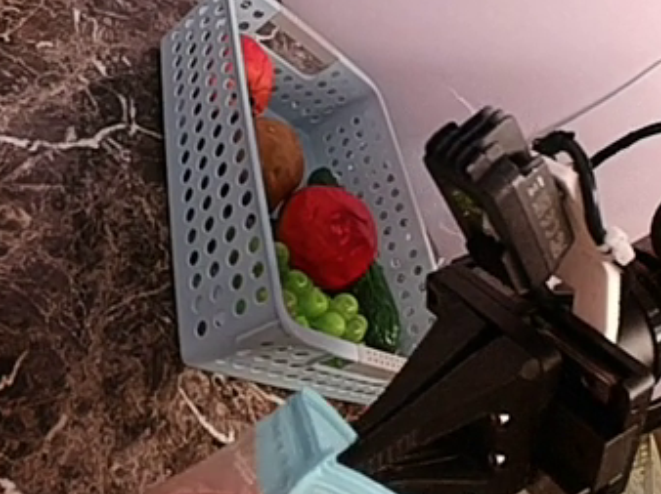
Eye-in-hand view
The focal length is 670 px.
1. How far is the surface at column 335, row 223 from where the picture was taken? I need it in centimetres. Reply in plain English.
45.9 cm from the camera.
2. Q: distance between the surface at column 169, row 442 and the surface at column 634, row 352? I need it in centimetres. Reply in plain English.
About 23.0 cm apart.
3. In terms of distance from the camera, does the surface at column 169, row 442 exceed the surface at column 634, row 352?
yes
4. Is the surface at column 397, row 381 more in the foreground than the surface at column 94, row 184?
yes
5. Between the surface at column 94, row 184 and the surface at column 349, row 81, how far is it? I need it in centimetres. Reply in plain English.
Around 29.7 cm, point to point.
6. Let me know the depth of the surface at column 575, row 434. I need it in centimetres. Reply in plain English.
Roughly 21.9 cm from the viewpoint.
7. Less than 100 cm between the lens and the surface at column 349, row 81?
yes
